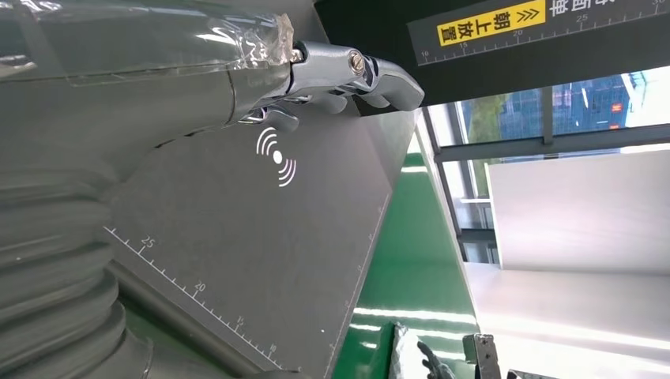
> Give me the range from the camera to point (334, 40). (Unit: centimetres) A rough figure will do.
That's 40 cm.
